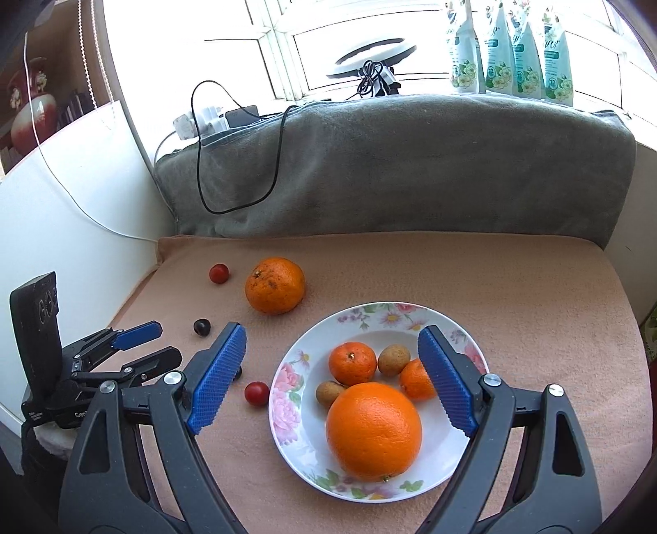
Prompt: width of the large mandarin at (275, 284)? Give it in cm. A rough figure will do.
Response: Roughly 7 cm.

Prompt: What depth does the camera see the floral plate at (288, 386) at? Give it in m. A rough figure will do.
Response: Roughly 0.20 m.

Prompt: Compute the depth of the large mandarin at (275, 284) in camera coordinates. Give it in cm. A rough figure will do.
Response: Roughly 27 cm.

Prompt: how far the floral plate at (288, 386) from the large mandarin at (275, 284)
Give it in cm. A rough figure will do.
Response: Roughly 11 cm.

